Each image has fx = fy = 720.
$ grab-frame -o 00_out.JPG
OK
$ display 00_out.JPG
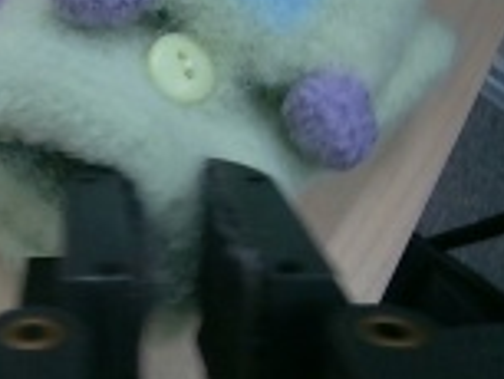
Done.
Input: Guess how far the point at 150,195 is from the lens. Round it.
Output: 0.09 m.
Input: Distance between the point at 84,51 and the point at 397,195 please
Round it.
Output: 0.10 m.
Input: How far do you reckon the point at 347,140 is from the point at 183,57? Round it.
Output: 0.03 m.
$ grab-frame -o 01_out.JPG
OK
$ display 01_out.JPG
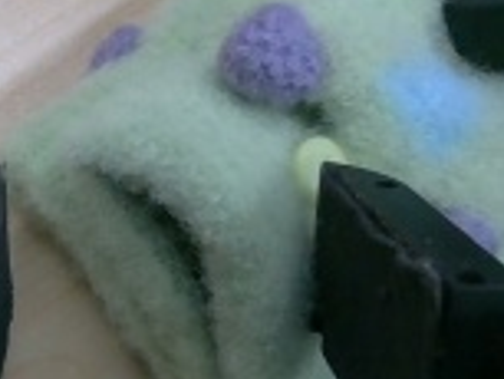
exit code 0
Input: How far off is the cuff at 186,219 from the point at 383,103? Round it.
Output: 0.04 m.
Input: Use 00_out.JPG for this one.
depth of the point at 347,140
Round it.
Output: 0.12 m.
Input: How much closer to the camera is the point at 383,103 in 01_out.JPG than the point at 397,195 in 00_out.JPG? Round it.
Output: 0.06 m.
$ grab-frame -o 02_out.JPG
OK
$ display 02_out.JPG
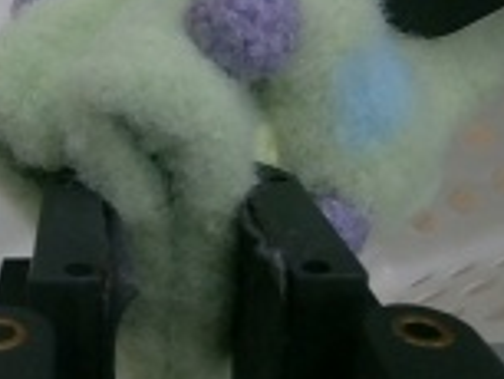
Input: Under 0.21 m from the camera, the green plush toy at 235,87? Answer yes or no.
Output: Yes.
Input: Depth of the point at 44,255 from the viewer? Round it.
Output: 0.08 m.
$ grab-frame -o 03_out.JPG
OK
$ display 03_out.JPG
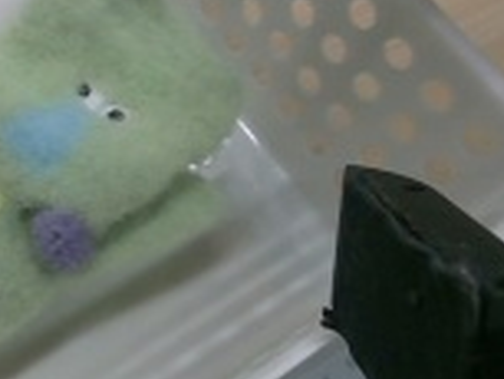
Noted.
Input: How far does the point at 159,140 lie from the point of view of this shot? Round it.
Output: 0.19 m.
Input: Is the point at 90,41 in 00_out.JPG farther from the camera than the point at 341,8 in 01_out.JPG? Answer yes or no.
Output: No.
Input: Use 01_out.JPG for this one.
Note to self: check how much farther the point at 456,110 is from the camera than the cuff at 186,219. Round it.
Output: 0.02 m.
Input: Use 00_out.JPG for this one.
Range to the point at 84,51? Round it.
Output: 0.09 m.
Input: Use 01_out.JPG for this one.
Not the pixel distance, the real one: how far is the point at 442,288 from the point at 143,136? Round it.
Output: 0.05 m.
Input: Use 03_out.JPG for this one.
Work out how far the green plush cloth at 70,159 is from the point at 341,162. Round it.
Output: 0.09 m.
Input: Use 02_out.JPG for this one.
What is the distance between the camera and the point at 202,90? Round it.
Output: 0.09 m.
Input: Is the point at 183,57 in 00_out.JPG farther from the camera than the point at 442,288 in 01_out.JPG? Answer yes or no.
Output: Yes.
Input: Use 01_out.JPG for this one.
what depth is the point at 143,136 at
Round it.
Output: 0.11 m.
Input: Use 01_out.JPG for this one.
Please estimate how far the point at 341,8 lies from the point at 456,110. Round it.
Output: 0.03 m.
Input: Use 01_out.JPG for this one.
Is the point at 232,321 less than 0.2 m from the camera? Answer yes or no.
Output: Yes.
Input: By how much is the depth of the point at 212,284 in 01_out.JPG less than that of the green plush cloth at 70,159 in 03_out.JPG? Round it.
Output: 0.07 m.
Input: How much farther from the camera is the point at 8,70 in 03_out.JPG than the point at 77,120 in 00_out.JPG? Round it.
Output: 0.09 m.
